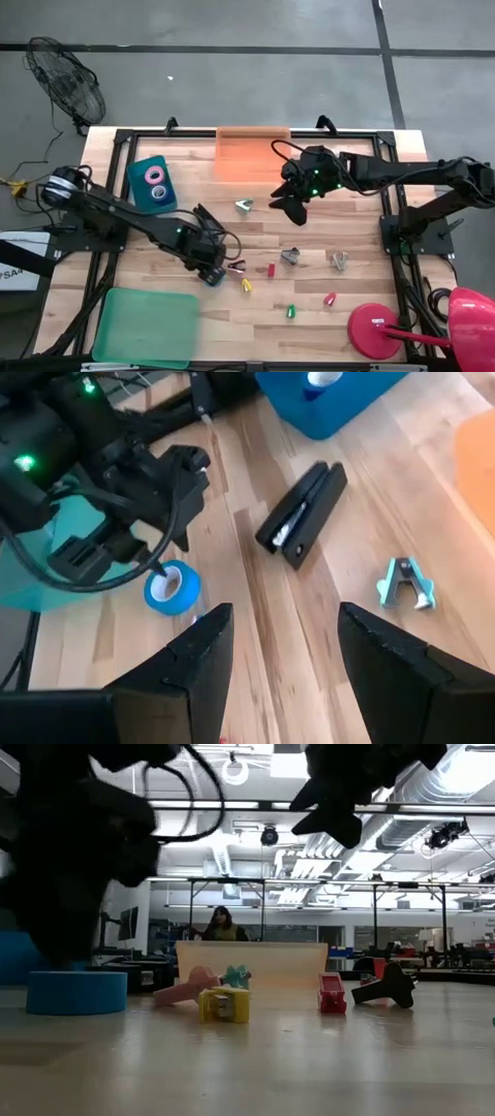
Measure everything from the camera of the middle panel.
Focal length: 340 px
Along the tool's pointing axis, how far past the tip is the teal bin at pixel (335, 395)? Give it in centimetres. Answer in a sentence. The approach-axis offset between the TCP and the teal bin at pixel (335, 395) is 32.4 centimetres.
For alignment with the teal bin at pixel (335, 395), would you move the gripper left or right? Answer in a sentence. The teal bin at pixel (335, 395) is positioned to the gripper's right.
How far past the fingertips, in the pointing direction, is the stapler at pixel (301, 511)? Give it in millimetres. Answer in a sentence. In the gripper's forward direction, the gap from the tips to the stapler at pixel (301, 511) measures 258 millimetres.
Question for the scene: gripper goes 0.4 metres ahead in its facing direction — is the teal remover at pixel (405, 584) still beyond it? no
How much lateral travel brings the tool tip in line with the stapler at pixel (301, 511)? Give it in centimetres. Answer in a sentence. Centering the tool tip on the stapler at pixel (301, 511) calls for a sideways translation of 3.5 centimetres to the right.
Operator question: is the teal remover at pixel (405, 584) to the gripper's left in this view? no
